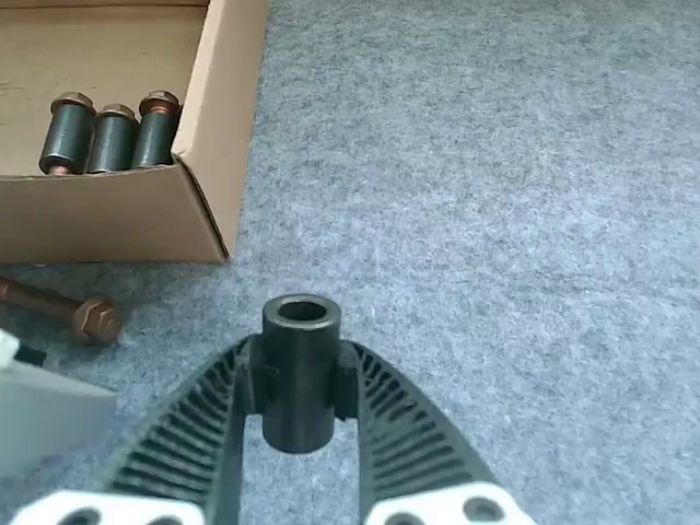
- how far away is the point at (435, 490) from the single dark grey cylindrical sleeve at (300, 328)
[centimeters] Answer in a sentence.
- The real-world distance between the single dark grey cylindrical sleeve at (300, 328) and the point at (435, 490) is approximately 4.8 cm.
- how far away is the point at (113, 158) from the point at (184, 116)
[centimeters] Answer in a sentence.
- The real-world distance between the point at (184, 116) and the point at (113, 158) is approximately 5.7 cm.
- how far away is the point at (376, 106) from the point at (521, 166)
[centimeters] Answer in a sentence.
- The real-world distance between the point at (521, 166) and the point at (376, 106) is approximately 7.8 cm.
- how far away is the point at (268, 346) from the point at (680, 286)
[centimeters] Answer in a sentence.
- The real-world distance between the point at (680, 286) and the point at (268, 346) is approximately 17.0 cm.
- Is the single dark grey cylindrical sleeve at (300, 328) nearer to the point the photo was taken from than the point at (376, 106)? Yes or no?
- yes
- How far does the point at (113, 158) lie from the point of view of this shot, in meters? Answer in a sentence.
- The distance from the camera to the point at (113, 158) is 0.202 m.
